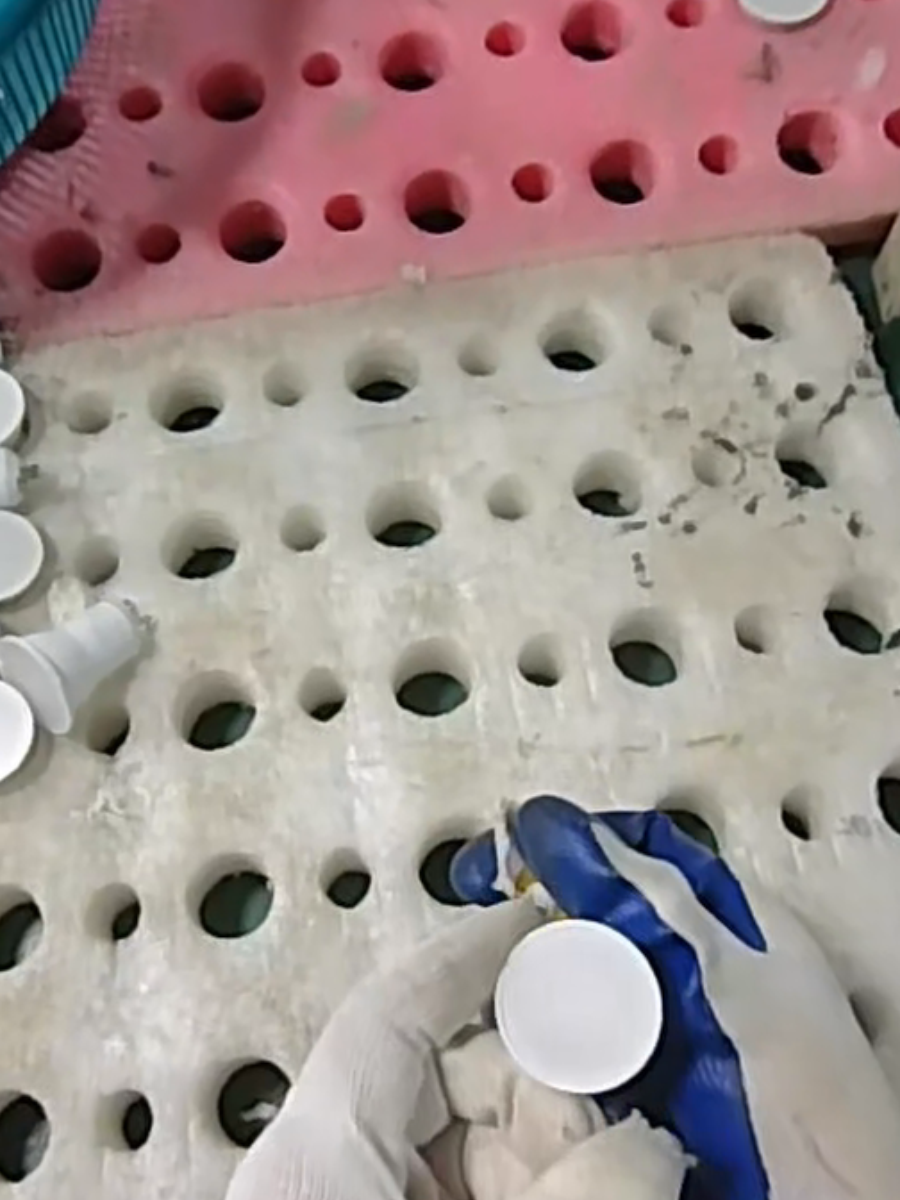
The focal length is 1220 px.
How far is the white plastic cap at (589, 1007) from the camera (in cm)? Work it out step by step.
Endpoints: (578, 919), (578, 1097)
Real span ~ 3.8 cm
Span in the image = 1097 - 919 = 178 px
Depth = focal length * real span / span in the image = 1220 * 3.8 / 178 = 26.0 cm
